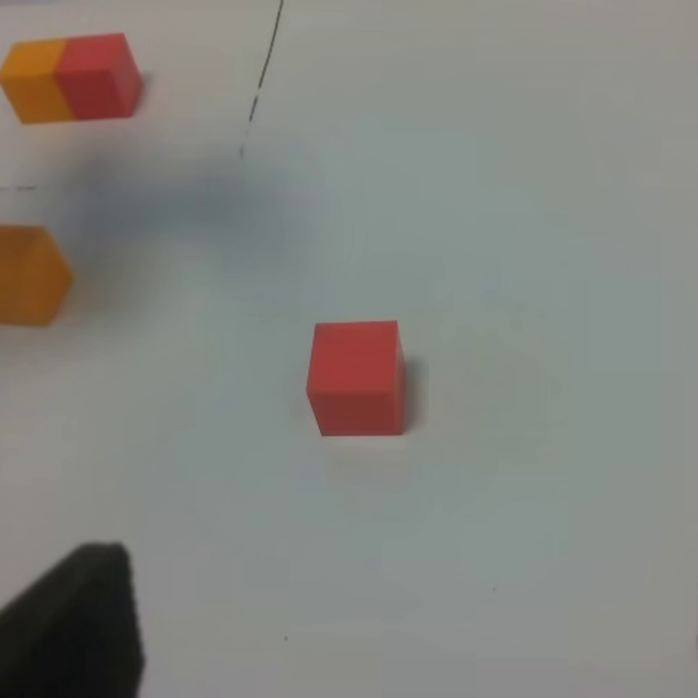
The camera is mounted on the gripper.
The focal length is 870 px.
Operator: Hit the orange block @ 12,275 sideways toward the nearest side edge of the frame. Which way is that, right or left? Return JSON.
Robot: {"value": "left"}
Operator: Would the centre of the photo get closer to the orange block @ 12,275 if the orange block @ 12,275 were nudged slightly leftward? Return JSON.
Robot: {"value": "no"}
